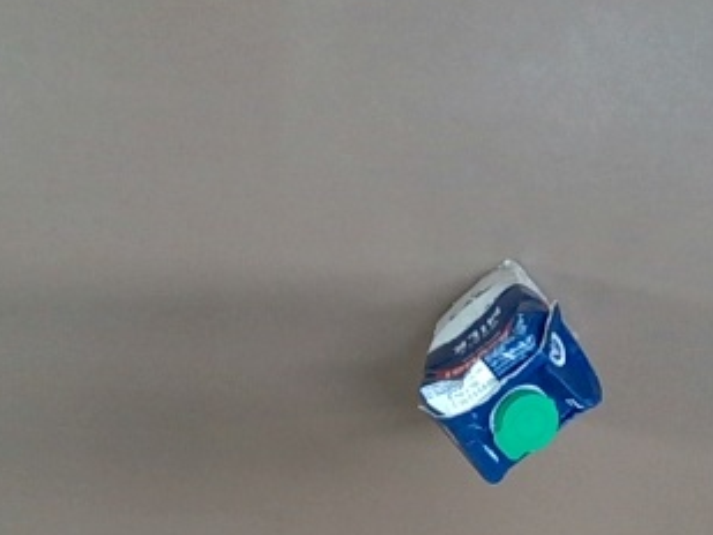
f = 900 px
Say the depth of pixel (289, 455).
It's 661 mm away.
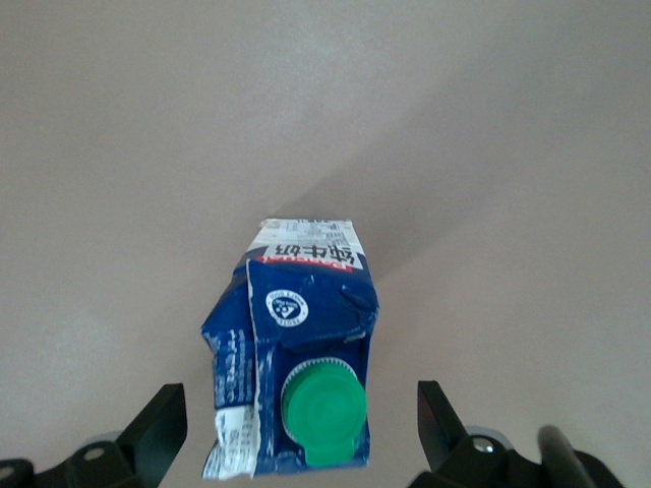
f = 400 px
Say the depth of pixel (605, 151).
It's 331 mm away.
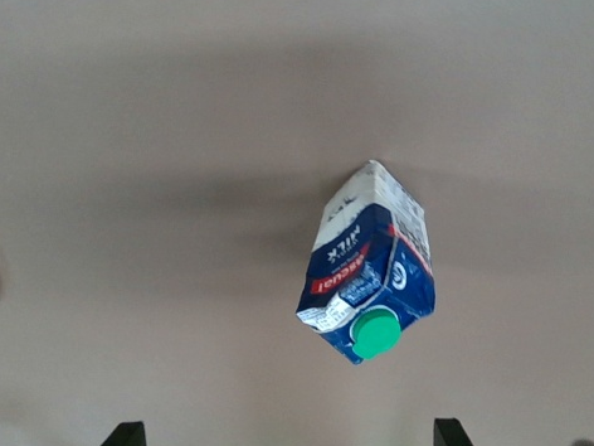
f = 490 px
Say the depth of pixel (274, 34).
It's 445 mm away.
